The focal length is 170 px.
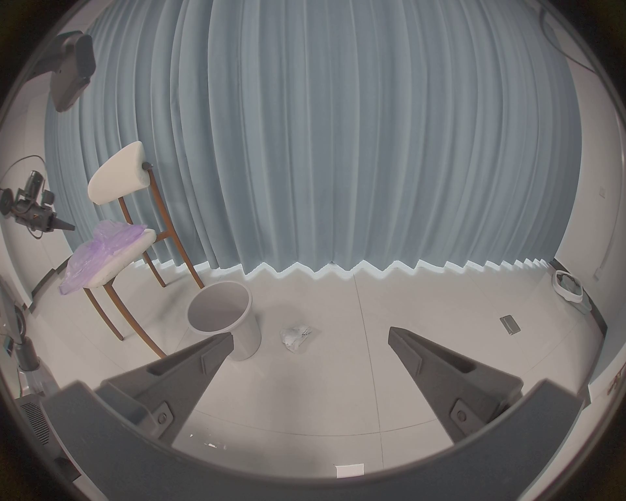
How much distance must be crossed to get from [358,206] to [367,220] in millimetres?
126

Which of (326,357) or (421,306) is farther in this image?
(421,306)

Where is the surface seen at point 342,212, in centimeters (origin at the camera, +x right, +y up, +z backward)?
(14.2, 18.4, -79.1)

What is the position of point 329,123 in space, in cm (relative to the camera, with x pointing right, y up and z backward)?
(6.9, 53.8, -60.7)

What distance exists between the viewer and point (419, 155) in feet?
2.01

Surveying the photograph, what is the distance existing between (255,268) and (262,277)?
4.15 inches

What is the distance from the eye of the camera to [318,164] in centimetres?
66.7

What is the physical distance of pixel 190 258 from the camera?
96.0cm

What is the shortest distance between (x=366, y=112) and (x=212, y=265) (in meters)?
1.13

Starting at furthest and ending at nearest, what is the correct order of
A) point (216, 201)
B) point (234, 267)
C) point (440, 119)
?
point (234, 267)
point (216, 201)
point (440, 119)

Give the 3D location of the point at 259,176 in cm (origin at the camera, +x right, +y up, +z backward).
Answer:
(-24.2, 33.6, -70.5)

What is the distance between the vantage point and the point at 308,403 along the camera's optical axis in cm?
41.9

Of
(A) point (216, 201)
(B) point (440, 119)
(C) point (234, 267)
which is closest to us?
(B) point (440, 119)

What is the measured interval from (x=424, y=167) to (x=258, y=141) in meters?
0.75

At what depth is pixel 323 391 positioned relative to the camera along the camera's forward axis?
0.45 meters

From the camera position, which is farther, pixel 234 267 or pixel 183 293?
pixel 234 267

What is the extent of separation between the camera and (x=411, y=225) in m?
0.82

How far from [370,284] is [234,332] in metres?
0.69

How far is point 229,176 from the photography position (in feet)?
2.26

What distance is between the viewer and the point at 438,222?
776 millimetres

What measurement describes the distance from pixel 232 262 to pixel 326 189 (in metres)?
0.70

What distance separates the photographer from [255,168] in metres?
0.70

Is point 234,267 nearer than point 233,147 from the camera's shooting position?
No
